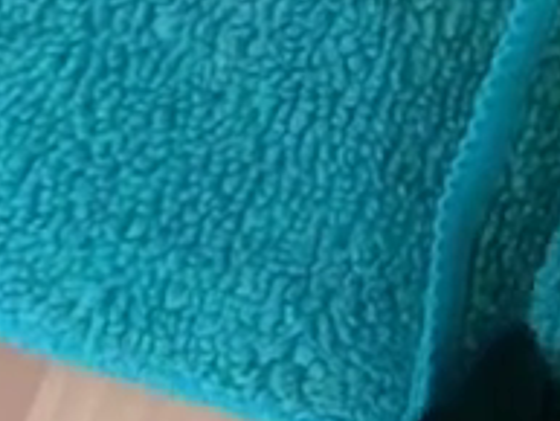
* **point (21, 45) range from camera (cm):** 13
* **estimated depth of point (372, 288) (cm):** 12
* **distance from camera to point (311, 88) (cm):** 12
